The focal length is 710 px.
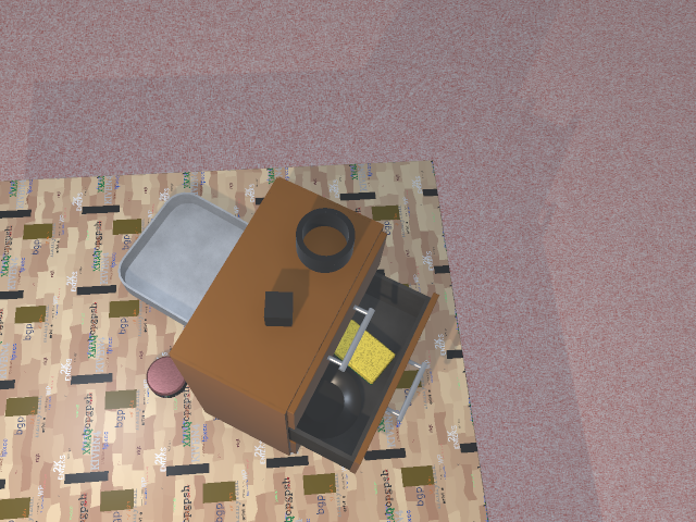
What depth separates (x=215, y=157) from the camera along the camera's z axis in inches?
101.75

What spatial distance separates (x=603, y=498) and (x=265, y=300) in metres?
1.565

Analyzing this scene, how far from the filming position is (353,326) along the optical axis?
4.633 feet

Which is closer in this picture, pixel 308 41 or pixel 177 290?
pixel 177 290

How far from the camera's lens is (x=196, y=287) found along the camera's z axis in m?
1.615

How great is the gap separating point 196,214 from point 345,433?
65.3 cm

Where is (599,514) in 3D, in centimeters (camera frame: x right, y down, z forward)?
(76.3, 77.0, 217.2)

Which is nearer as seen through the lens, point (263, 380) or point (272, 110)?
point (263, 380)

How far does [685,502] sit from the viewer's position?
220.1 centimetres

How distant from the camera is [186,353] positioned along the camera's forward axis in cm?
110.6

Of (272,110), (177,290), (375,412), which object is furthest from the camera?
(272,110)

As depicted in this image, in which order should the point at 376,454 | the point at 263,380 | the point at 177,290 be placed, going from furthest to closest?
1. the point at 177,290
2. the point at 376,454
3. the point at 263,380

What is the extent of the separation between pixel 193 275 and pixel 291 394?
2.040ft

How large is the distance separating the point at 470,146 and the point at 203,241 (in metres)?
1.337

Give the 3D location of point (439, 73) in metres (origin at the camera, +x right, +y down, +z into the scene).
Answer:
(0.359, -0.733, 2.791)

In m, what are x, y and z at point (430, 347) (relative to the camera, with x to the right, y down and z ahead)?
(0.183, 0.193, 1.595)

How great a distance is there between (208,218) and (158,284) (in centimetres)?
19.8

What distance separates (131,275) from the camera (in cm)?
161.7

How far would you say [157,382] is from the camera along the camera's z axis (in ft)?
4.897

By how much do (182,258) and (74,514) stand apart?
1.918ft

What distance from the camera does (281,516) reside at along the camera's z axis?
1.436 metres

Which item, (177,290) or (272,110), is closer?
(177,290)

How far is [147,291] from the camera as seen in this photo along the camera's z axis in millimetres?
1604
